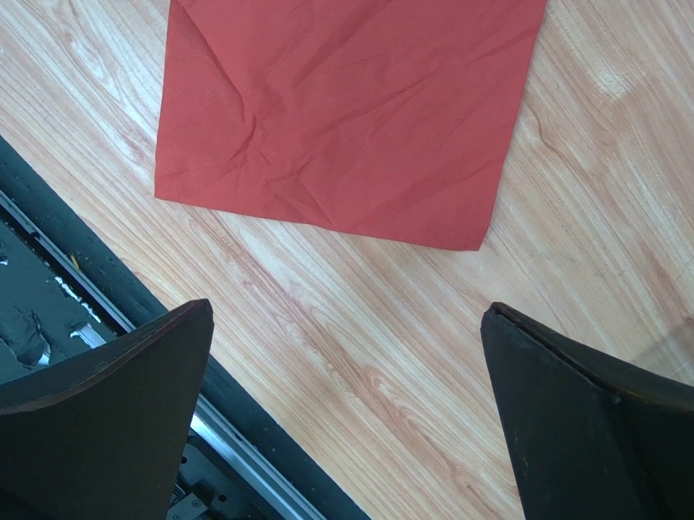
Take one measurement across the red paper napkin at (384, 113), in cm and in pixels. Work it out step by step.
Actual span ≈ 20.1 cm
Endpoints: (162, 91), (514, 126)
Span in the image = √((514 - 162)² + (126 - 91)²) = 354 px
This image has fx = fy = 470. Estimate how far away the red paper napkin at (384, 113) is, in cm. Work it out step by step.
Distance from the camera = focal length × actual span / span in the image = 470 × 20.1 / 354 = 26.7 cm
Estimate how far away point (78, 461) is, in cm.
7.8
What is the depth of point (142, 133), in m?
0.277
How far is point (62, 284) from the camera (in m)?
0.304
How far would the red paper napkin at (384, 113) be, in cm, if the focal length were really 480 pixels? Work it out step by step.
Distance from the camera = focal length × actual span / span in the image = 480 × 20.1 / 354 = 27.3 cm
